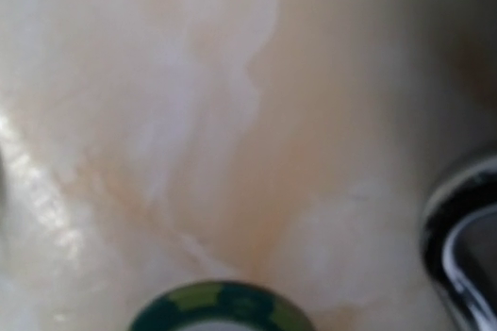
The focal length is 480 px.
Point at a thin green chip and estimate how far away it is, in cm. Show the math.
Location: (204, 323)
Edges: (132, 323), (310, 323)
Size in pixels = 310 - 132 = 178 px
Real size ~ 3.5 cm
Depth = focal length * real size / size in pixels = 480 * 3.5 / 178 = 9.4 cm
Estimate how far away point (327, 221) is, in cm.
8.7
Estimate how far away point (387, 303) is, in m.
0.090
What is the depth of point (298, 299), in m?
0.090
